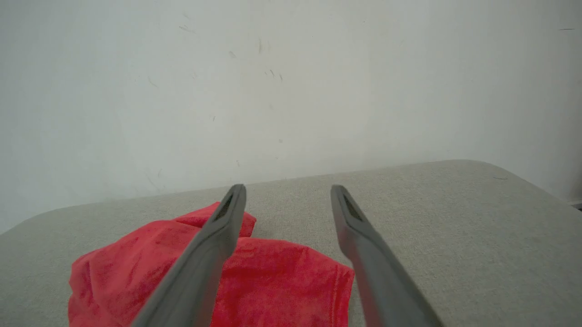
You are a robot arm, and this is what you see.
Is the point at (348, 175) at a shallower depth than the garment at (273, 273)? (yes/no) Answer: no
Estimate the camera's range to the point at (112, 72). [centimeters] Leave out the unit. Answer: 51.0
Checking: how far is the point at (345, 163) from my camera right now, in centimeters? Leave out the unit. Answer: 60.8
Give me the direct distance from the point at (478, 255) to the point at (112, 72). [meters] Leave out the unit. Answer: 0.744
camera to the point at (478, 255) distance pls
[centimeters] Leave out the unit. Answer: 24.0
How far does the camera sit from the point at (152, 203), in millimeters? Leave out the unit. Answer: 451
